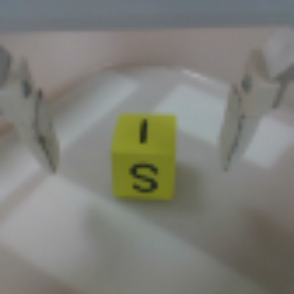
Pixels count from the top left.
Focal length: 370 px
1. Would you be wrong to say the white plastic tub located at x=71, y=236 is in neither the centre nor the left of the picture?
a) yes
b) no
a
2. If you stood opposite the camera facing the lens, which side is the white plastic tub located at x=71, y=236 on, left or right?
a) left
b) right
b
